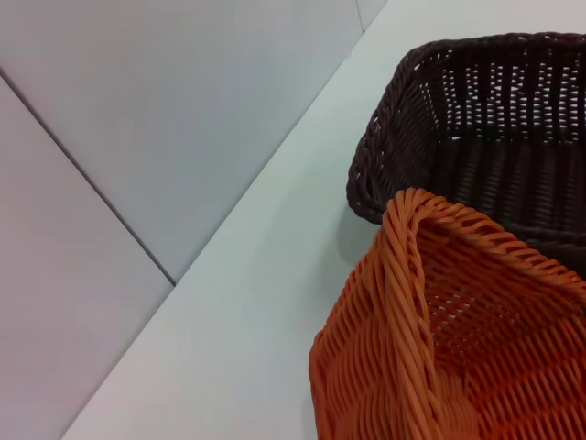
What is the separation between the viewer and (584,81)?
0.492 meters

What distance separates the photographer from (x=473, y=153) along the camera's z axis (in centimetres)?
53.6

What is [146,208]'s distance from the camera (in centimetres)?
48.1

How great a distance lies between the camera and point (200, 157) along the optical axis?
0.525m

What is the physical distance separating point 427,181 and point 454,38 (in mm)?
243

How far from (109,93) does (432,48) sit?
29.0 centimetres

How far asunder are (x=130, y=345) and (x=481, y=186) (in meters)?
0.348

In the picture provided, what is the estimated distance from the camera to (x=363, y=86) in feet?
2.182

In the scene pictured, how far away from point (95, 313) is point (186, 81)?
21.1 cm

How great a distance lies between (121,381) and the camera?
1.596 ft

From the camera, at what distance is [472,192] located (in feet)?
1.661

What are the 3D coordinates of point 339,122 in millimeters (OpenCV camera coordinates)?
(59, -114, 632)

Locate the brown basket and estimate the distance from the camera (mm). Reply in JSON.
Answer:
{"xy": [476, 128], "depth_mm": 546}

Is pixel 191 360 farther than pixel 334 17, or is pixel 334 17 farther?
pixel 334 17

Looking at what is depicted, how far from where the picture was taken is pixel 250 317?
490mm

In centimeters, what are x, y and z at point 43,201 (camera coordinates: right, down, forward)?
(-17.2, -1.5, 39.7)

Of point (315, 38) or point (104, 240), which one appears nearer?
point (104, 240)

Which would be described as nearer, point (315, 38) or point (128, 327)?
point (128, 327)
